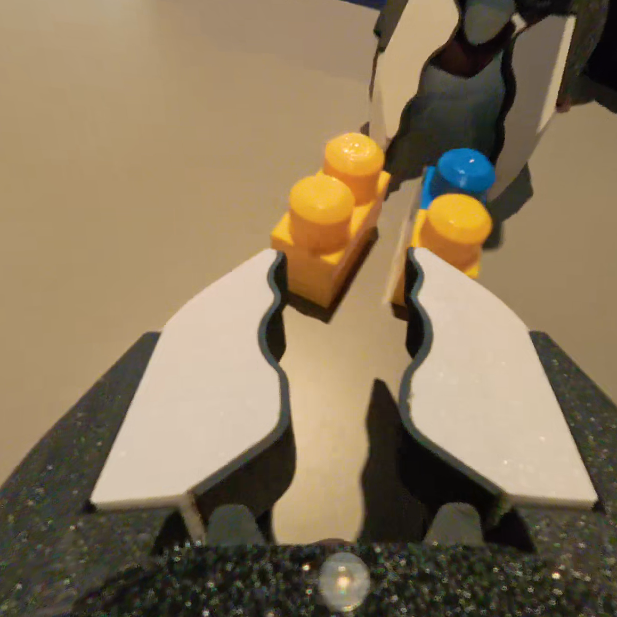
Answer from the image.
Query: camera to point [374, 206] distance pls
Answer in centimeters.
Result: Looks like 20.4 centimeters.
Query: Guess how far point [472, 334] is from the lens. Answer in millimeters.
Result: Around 92 millimeters.
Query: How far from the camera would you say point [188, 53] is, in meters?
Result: The depth is 0.305 meters.
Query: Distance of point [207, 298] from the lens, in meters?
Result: Maybe 0.107 meters.
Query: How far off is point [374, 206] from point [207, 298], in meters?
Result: Best guess: 0.122 meters.
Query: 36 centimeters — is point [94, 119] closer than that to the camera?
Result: yes
